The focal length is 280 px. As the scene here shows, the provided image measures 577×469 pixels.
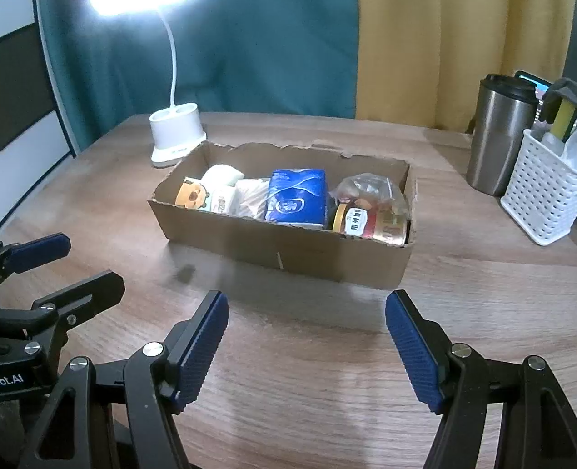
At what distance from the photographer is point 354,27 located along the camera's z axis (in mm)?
384

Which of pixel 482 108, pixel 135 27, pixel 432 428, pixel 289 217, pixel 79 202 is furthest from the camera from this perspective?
pixel 135 27

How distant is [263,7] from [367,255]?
1.563ft

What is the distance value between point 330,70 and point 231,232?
15.65 inches

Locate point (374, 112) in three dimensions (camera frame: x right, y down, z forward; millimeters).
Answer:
(172, -244, 507)

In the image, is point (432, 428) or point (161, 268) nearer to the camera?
point (432, 428)

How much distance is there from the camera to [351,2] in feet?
1.142

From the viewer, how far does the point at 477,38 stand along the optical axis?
1.089 ft

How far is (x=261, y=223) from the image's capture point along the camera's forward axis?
0.224m

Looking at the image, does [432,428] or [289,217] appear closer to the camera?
[432,428]

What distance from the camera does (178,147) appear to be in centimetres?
45.8

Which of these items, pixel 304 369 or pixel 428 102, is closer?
pixel 304 369

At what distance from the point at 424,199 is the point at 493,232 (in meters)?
0.104

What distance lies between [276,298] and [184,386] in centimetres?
18.6

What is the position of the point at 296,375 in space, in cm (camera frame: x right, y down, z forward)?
(0.5, 11.1, 20.1)

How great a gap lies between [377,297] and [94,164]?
59.3 centimetres

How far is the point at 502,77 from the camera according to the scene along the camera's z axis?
0.244 meters

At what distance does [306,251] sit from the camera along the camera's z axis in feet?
0.773

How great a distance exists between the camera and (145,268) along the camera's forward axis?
0.938 feet

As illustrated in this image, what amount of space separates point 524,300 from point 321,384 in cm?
22.3

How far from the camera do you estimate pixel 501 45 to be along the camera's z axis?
0.334m

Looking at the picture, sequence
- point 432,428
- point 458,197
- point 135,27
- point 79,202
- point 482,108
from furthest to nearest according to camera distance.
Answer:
1. point 135,27
2. point 79,202
3. point 458,197
4. point 482,108
5. point 432,428

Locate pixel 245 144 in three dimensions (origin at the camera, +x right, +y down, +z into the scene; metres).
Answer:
(-0.054, -0.108, 0.325)
